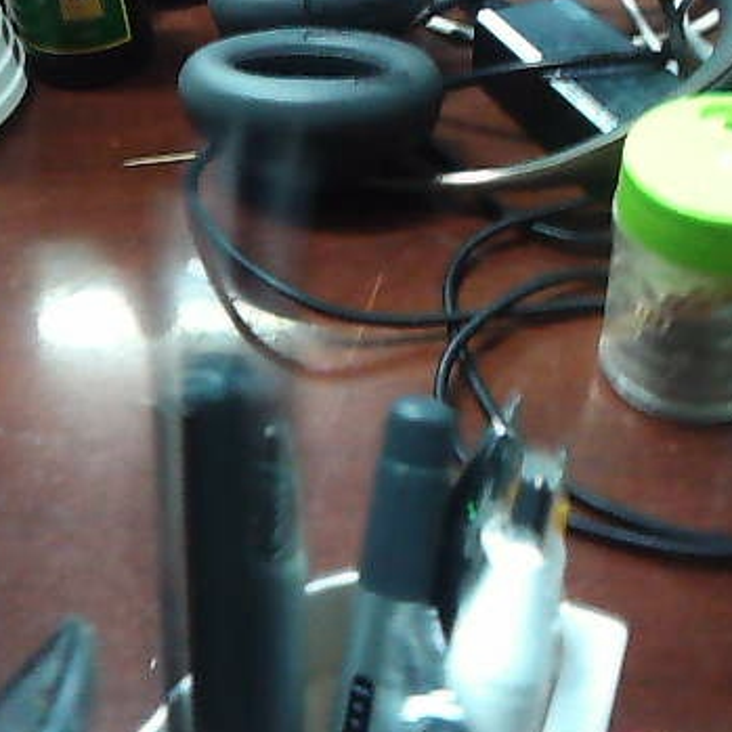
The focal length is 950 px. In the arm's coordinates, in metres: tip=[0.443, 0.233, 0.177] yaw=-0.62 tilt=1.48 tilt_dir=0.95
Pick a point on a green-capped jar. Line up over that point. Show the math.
Green-capped jar: pixel (730, 177)
Spot straight below the gripper: (240, 689)
Error right in the image ≈ 0.102 m
Error up in the image ≈ 0.146 m
Image right, in the arm's axes = (cos(yaw), sin(yaw)) = (cos(-0.62), sin(-0.62)) = (0.814, -0.581)
Image up, in the arm's axes = (-sin(yaw), cos(yaw)) = (0.581, 0.814)
Move = error right × image right + error up × image up = 0.102 × (0.814, -0.581) + 0.146 × (0.581, 0.814) = (0.168, 0.060) m
Target = tip + move = (0.443, 0.233) + (0.168, 0.060) = (0.611, 0.293) m
Distance to move = √(0.168² + 0.060²) = 0.178 m
Lined up already (within 0.02 m)? 0.178 ≥ 0.02, so no
